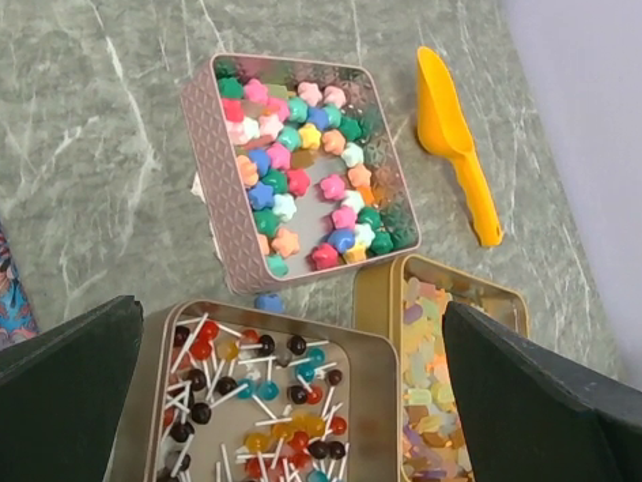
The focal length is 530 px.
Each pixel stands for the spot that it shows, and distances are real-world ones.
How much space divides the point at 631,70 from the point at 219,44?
60.3 cm

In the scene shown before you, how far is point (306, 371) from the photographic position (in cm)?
40.2

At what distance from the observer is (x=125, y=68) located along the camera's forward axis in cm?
38.5

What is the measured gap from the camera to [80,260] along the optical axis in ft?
1.084

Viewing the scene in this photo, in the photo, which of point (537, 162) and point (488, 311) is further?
point (537, 162)

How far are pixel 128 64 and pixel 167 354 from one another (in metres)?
0.222

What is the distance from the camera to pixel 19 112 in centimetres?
33.0

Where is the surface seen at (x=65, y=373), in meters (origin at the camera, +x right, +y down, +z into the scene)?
(-0.050, 0.026, 0.103)

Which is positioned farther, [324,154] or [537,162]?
[537,162]

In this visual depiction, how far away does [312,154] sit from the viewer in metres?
0.468

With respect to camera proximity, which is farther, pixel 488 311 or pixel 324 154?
pixel 488 311

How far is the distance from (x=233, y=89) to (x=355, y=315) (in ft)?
0.695

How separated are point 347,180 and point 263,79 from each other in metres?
0.119

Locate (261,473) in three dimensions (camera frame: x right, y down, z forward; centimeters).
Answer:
(-4.0, 15.6, 35.4)

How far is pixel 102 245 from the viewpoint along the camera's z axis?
34.1 centimetres

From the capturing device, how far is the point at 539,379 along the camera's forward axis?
8.9 cm

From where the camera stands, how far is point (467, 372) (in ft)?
0.414

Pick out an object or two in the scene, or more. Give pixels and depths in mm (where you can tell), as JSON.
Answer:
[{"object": "gold tin", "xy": [440, 381]}, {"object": "pink tin", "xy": [298, 164], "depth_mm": 456}, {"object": "yellow scoop", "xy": [457, 138], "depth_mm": 569}]
